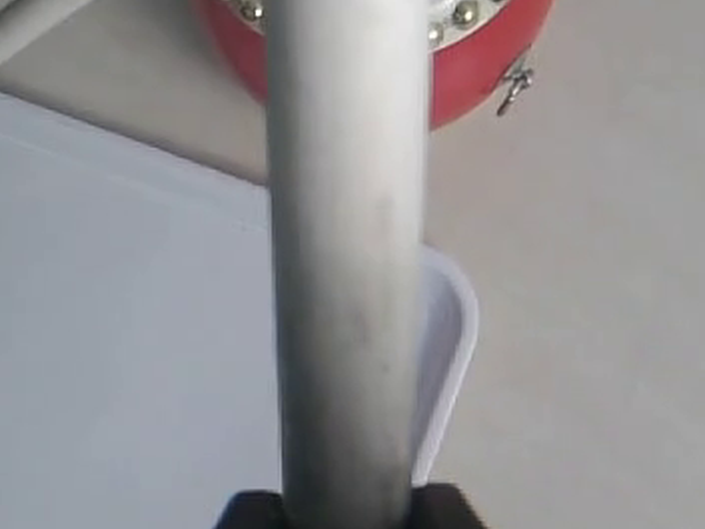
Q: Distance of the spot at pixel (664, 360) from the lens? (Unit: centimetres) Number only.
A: 39.6
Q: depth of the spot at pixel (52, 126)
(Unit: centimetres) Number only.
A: 42.0
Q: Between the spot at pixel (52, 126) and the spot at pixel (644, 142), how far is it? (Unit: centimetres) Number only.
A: 24.9
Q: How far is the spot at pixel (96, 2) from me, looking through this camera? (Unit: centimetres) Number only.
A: 43.4
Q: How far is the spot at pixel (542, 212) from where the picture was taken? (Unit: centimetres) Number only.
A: 41.0
